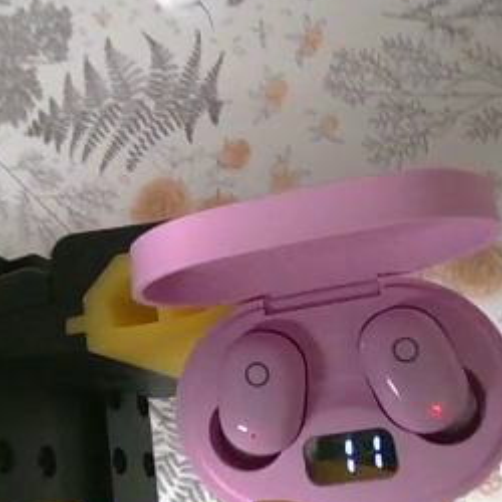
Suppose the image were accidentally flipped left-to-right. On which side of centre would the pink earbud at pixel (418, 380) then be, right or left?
Left
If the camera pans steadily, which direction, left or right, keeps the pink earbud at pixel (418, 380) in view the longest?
Right
